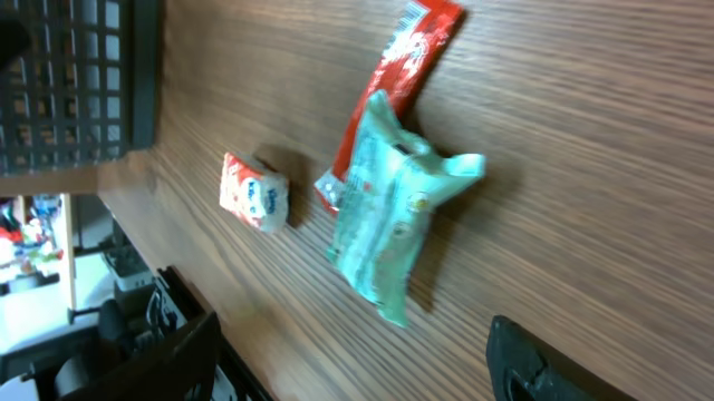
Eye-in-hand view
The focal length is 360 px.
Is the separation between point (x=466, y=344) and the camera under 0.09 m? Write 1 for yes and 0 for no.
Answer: 0
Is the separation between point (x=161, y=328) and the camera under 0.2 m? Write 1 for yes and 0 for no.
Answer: 0
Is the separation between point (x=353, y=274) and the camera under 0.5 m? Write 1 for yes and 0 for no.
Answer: 1
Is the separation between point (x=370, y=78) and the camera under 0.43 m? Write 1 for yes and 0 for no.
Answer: 1
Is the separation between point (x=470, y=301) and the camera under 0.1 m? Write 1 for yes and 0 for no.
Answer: 0
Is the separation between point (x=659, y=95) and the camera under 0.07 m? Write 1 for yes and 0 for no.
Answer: 0
